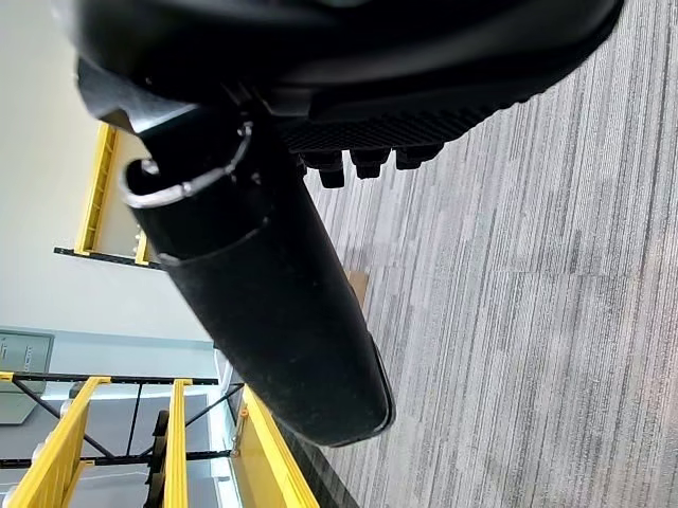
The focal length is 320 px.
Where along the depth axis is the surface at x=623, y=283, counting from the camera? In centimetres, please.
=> 51 centimetres.
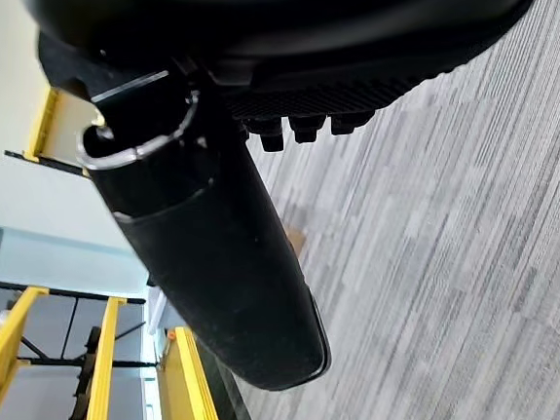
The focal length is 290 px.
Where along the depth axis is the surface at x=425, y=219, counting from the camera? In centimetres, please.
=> 70 centimetres.
